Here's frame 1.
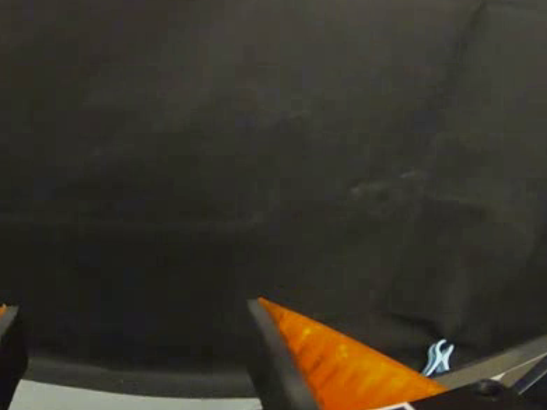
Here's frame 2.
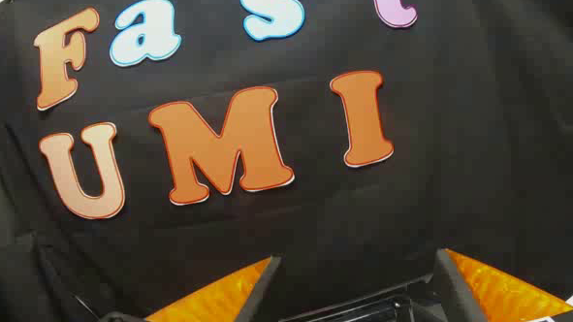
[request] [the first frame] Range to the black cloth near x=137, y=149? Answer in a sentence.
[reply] The depth of the black cloth near x=137, y=149 is 600mm.
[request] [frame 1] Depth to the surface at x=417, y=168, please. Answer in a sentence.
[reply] Measured from the camera, the surface at x=417, y=168 is 734mm away.
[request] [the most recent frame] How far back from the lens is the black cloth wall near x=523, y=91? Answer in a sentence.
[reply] The estimated depth of the black cloth wall near x=523, y=91 from the camera is 848mm.
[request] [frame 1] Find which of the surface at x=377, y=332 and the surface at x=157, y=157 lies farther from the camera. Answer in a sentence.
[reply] Of the surface at x=377, y=332 and the surface at x=157, y=157, the one sitting further away is the surface at x=377, y=332.
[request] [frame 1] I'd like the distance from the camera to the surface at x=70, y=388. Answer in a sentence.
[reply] The range from the camera to the surface at x=70, y=388 is 1010mm.
